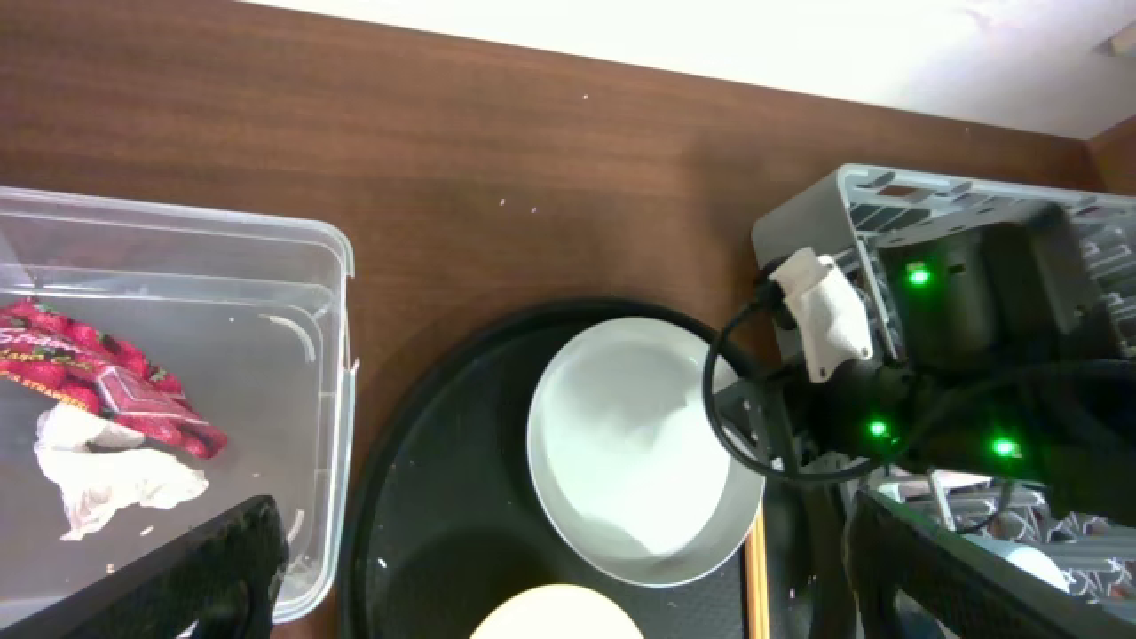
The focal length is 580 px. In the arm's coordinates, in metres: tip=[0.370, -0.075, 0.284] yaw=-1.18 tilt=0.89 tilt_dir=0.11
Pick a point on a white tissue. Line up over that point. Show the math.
White tissue: at (109, 480)
Spot straight below the gripper: (409, 546)
Gap right in the picture ~ -0.154 m
Gap up in the picture ~ 0.028 m
Picture right, in the arm's axes = (cos(yaw), sin(yaw)) = (cos(-1.18), sin(-1.18)) = (0.381, -0.925)
Picture up, in the arm's axes = (-sin(yaw), cos(yaw)) = (0.925, 0.381)
Move = gap right * picture right + gap up * picture up = -0.154 * (0.381, -0.925) + 0.028 * (0.925, 0.381) = (-0.033, 0.153) m
Target = tip + move = (0.370, -0.075) + (-0.033, 0.153) = (0.337, 0.078) m
Length of the move = sqrt((-0.033)**2 + 0.153**2) = 0.157 m
Already lined up (within 0.02 m)? 0.157 >= 0.02, so no
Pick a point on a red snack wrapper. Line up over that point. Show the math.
Red snack wrapper: at (84, 366)
Spot straight below the gripper: (409, 546)
Gap right in the picture ~ -0.179 m
Gap up in the picture ~ 0.083 m
Picture right, in the arm's axes = (cos(yaw), sin(yaw)) = (cos(-1.18), sin(-1.18)) = (0.381, -0.925)
Picture up, in the arm's axes = (-sin(yaw), cos(yaw)) = (0.925, 0.381)
Move = gap right * picture right + gap up * picture up = -0.179 * (0.381, -0.925) + 0.083 * (0.925, 0.381) = (0.009, 0.197) m
Target = tip + move = (0.370, -0.075) + (0.009, 0.197) = (0.379, 0.122) m
Length of the move = sqrt(0.009**2 + 0.197**2) = 0.197 m
Already lined up (within 0.02 m)? 0.197 >= 0.02, so no
